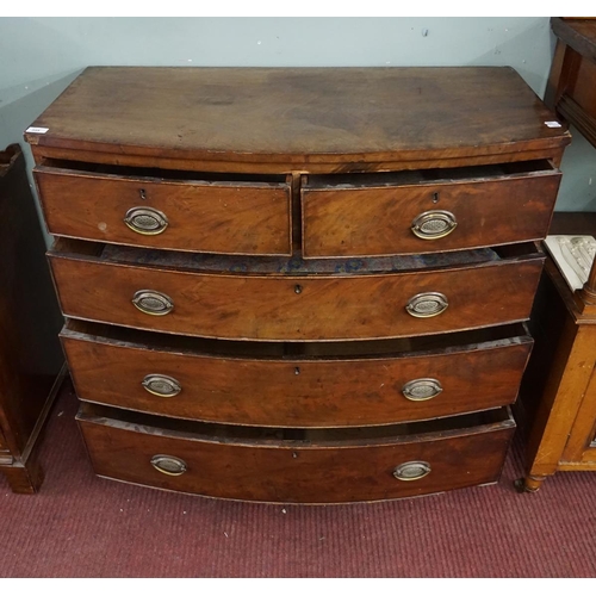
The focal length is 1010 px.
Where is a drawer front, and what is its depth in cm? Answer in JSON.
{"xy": [298, 299], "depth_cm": 208.2}
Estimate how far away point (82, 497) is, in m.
2.55
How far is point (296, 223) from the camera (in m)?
2.02
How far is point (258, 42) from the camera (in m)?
2.33
